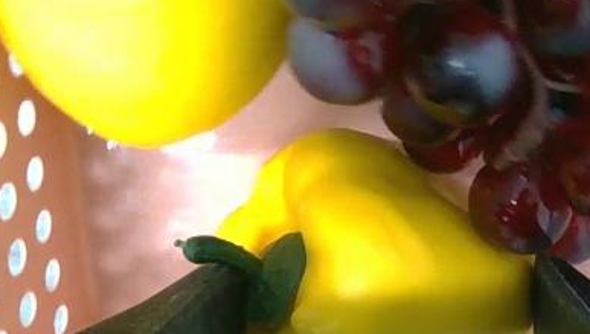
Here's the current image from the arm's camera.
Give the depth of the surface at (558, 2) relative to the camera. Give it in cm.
around 11.1 cm
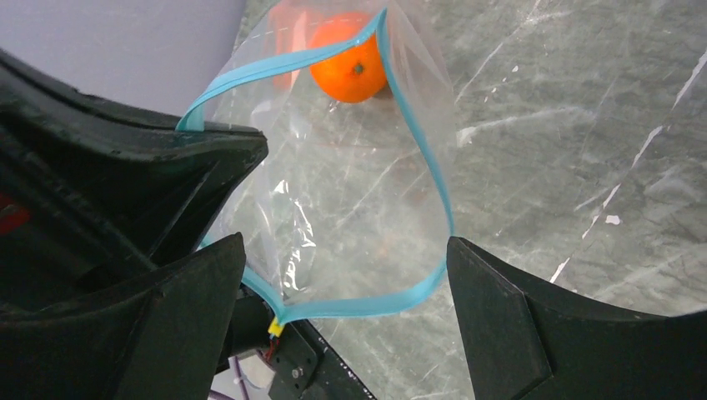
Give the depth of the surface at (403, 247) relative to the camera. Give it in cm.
around 33.7 cm
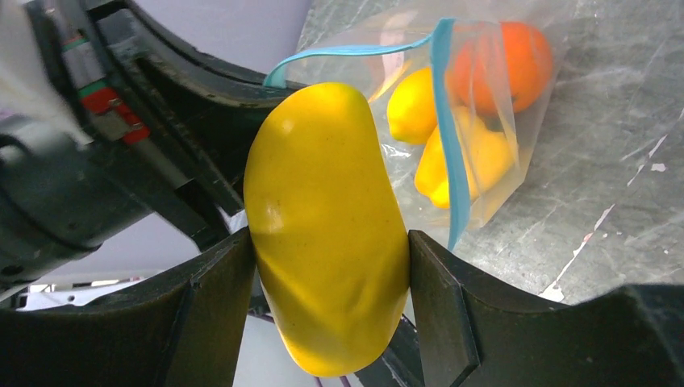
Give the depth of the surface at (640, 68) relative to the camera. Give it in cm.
around 26.0 cm
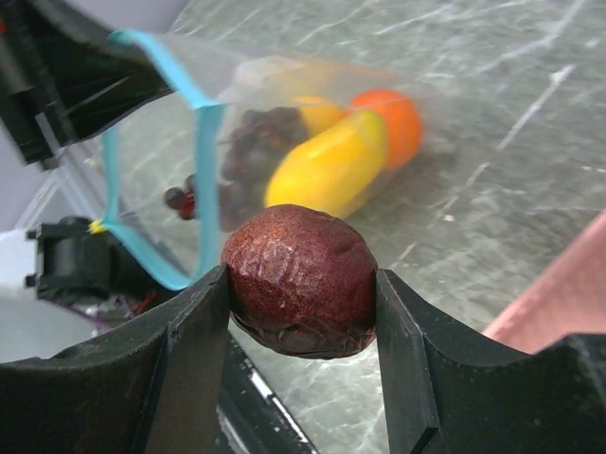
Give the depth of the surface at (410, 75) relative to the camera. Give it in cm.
around 43.1 cm
